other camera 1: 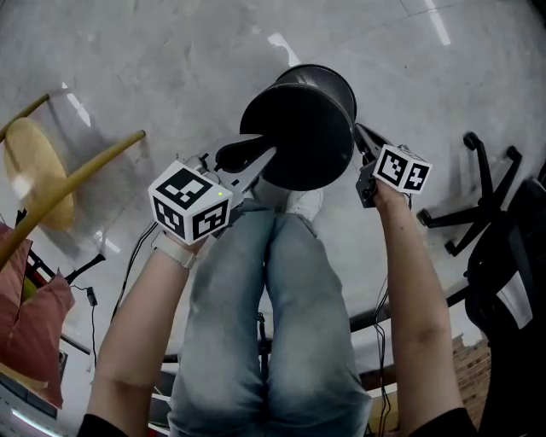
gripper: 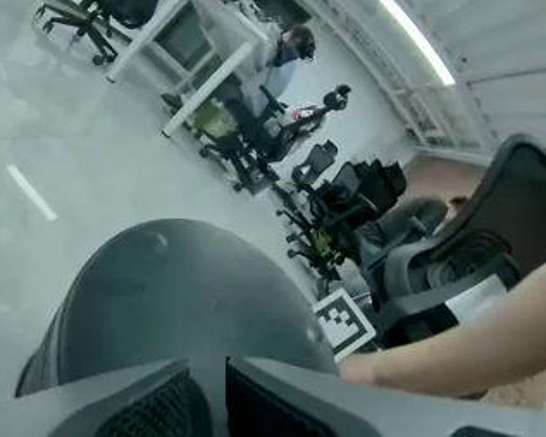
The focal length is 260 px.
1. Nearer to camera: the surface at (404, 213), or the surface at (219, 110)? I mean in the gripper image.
The surface at (404, 213) is the nearer one.
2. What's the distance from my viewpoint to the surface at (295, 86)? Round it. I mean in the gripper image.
14 ft, roughly.
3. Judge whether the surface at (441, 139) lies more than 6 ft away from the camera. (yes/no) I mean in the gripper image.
yes
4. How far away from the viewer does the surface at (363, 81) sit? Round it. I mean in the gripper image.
The surface at (363, 81) sits about 14 ft away.
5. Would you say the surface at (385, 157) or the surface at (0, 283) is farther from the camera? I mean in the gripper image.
The surface at (385, 157) sits farther back.
